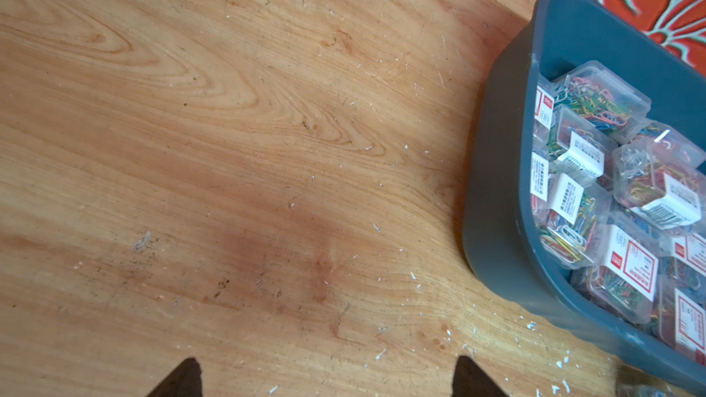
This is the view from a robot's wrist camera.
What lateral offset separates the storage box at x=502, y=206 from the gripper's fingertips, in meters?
Right by 0.101 m

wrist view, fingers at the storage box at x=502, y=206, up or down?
Up

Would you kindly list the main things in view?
Bin, paper clip boxes, wooden surface, gripper tips, red patterned item

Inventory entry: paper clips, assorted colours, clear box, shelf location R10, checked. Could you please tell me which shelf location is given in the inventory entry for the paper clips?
R10

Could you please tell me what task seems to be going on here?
Picking or packing small boxes

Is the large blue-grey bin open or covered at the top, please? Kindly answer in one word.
Open

